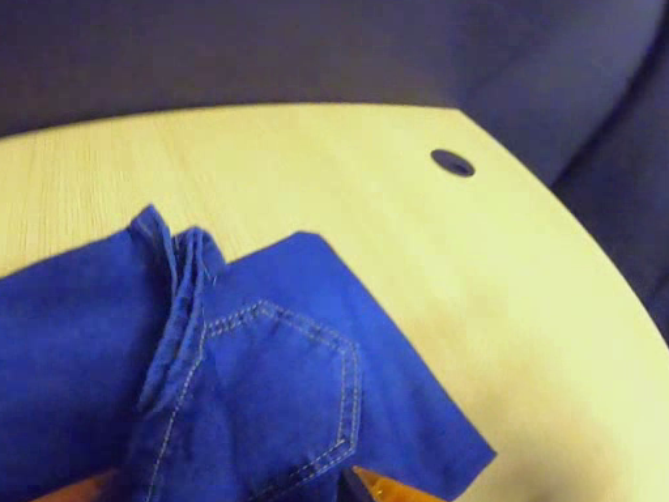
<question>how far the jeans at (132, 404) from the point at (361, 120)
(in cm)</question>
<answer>40.2 cm</answer>
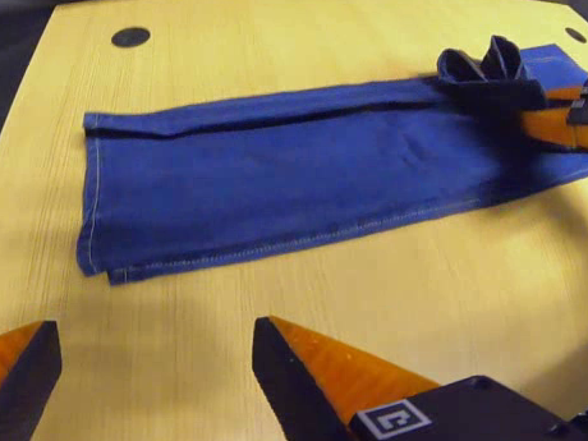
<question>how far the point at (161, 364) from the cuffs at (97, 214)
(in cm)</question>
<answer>15.2 cm</answer>
